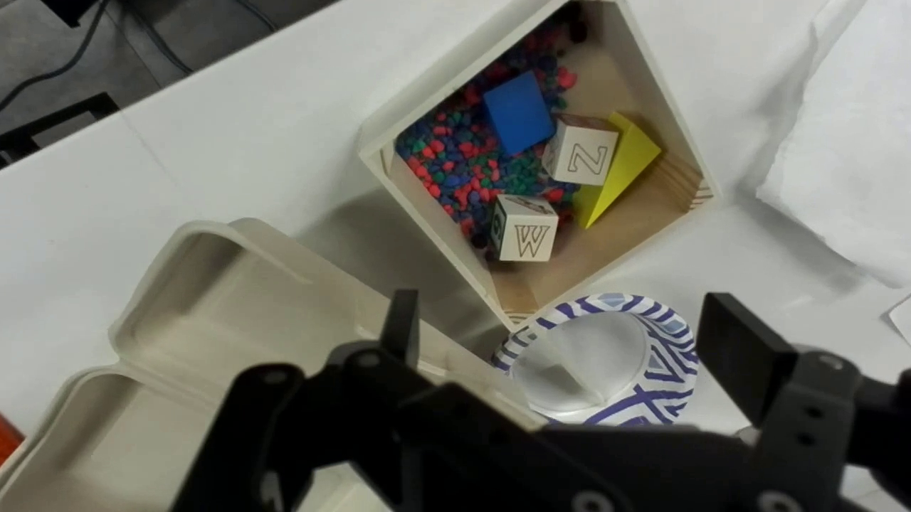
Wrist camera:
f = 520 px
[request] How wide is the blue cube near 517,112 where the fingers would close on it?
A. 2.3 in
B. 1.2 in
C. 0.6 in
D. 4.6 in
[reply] B
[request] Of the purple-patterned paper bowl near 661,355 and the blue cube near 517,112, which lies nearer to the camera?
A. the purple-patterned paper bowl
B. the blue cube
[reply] B
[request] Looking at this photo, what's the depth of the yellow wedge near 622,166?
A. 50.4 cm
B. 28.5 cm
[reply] B
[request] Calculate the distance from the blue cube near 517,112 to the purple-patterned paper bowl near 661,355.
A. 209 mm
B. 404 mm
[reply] A
